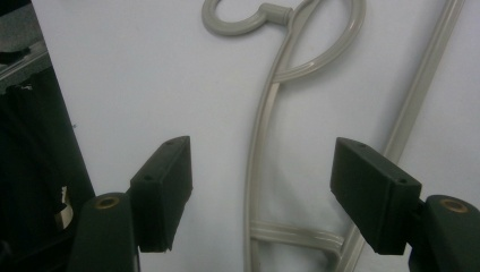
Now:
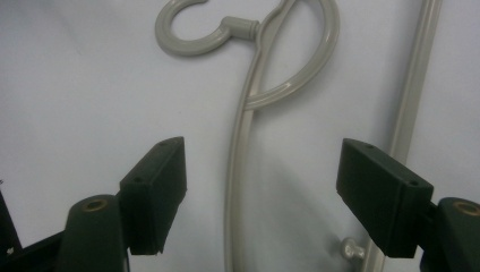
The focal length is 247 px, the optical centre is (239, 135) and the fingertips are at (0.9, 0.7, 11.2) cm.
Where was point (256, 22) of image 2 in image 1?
[290, 9]
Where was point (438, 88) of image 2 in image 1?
[450, 78]
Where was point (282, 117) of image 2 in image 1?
[304, 91]
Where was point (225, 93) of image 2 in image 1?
[257, 68]
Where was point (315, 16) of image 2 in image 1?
[344, 6]
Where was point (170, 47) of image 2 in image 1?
[213, 27]
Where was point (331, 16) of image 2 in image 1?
[357, 7]
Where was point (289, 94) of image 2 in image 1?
[312, 71]
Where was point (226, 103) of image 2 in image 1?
[257, 77]
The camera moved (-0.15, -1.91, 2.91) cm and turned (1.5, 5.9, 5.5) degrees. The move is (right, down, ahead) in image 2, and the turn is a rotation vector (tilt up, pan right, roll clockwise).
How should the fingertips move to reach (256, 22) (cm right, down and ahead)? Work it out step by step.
Match in image 1: (290, 9)
Lens distortion: small
With the camera's turn undone = (290, 9) rotated by (-1.5, -5.9, -5.5) degrees = (252, 16)
Shift in y = 16 - 22 = -6 px, too small to triangulate
Estimated depth: about 17.4 cm
Right of the camera = (x - centre x) * depth / focal length = (256 - 239) * 17.4 / 247 = 1.2 cm
Down from the camera = (y - centre y) * depth / focal length = (22 - 135) * 17.4 / 247 = -8.0 cm
From the fingertips = (right, down, depth) - fingertips = (1.2, -8.0, 17.4) - (0.9, 0.7, 11.2) = (0.3, -8.7, 6.2) cm
Is that point where the fingertips would close? no
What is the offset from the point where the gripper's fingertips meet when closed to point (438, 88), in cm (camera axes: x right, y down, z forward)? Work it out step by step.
Match in image 1: (450, 78)
Lens distortion: small
With the camera's turn undone = (450, 78) rotated by (-1.5, -5.9, -5.5) degrees = (403, 72)
Shift in x = 403 - 438 = -35 px
Pixels from centre = 403 - 239 = 164 px
Depth = (focal length * move right - pixels from centre * move ahead) / shift = (247 * (-0.15) - 164 * 2.91) / (-35) = (-37.05 - 477.24) / (-35) = -514.29 / (-35) = 14.7 cm
Right of the camera: about 12.0 cm
Down from the camera: about -2.8 cm
From the fingertips = (right, down, depth) - fingertips = (12.0, -2.8, 14.7) - (0.9, 0.7, 11.2) = (11.1, -3.5, 3.5) cm
Is that point where the fingertips would close? no
